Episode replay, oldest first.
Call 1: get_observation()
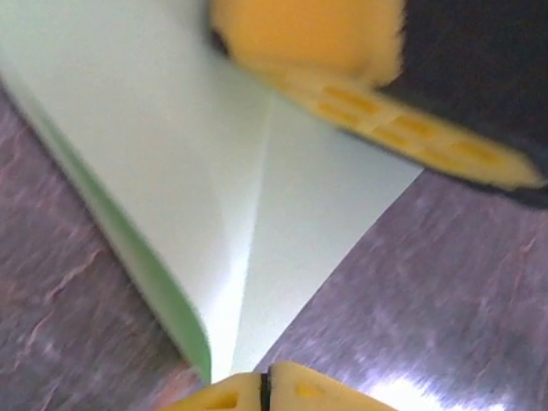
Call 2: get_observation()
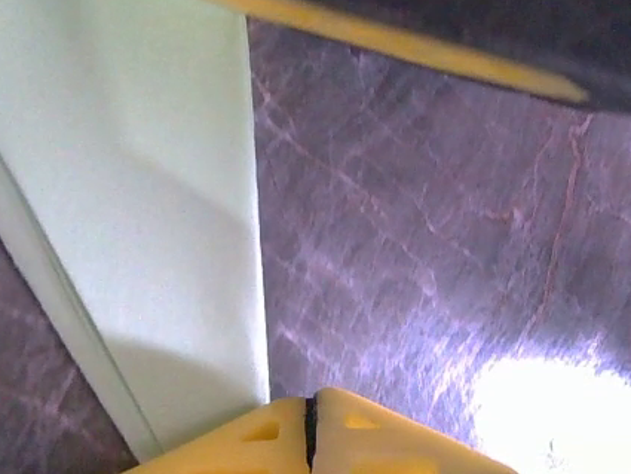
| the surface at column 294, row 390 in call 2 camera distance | 98 mm |
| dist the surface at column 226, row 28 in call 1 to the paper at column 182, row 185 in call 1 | 30 mm |
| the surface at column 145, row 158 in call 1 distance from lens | 94 mm |
